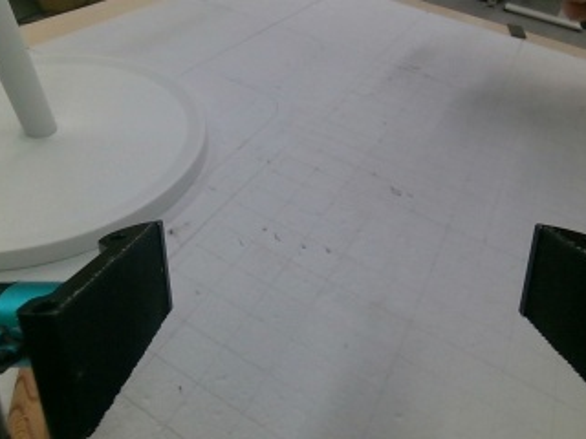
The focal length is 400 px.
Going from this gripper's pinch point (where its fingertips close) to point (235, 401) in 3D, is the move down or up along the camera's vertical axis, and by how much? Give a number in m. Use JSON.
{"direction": "down", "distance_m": 0.068}

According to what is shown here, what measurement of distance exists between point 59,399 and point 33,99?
23.1 centimetres

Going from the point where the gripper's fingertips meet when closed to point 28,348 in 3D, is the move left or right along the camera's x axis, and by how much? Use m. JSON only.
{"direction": "left", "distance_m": 0.054}

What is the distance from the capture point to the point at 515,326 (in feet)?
0.66

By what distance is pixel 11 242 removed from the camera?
0.19 meters

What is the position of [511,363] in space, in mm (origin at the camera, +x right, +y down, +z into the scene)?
(105, 69, 186)

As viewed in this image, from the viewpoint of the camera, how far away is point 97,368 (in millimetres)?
70

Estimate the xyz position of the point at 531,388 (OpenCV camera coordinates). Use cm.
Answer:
(11.0, 7.8, 17.8)

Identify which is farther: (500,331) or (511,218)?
(511,218)

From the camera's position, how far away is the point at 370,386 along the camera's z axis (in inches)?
6.76

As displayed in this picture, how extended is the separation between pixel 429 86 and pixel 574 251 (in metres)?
0.34

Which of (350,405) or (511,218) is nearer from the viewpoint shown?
(350,405)

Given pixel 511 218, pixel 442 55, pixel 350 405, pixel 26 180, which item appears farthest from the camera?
pixel 442 55

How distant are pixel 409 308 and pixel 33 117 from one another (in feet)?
0.80

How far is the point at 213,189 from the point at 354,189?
0.09m

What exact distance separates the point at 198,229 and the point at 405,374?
0.431 feet

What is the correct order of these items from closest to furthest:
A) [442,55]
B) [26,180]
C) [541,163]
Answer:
[26,180] < [541,163] < [442,55]

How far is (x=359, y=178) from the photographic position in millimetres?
274

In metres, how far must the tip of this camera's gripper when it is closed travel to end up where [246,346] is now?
0.09

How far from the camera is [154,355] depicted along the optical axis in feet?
0.56

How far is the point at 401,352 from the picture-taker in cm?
18.5

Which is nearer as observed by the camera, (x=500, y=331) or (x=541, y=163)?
(x=500, y=331)

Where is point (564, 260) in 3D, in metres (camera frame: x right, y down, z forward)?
(0.056, 0.009, 0.080)

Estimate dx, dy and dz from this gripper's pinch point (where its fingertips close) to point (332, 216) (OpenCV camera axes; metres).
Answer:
(0.010, -0.008, 0.132)

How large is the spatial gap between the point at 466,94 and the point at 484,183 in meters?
0.14

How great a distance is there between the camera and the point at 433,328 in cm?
19.5

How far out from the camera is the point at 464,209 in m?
0.26
